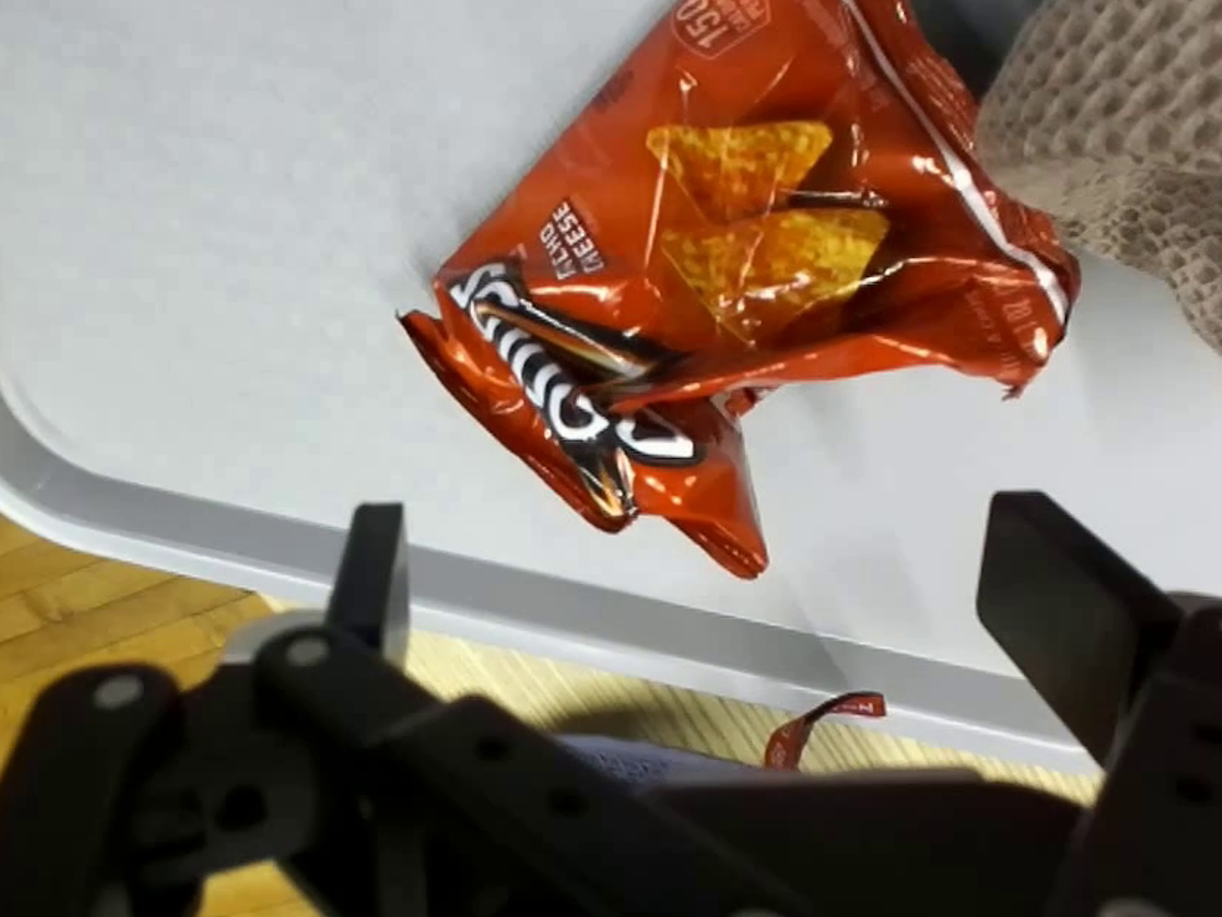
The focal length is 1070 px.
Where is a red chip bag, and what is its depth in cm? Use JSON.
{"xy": [754, 238], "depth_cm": 22.3}
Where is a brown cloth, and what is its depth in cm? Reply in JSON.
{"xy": [1205, 103], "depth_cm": 15.1}
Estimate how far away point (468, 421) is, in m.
0.31
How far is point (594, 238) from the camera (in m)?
0.24
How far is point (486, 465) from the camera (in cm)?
31.8
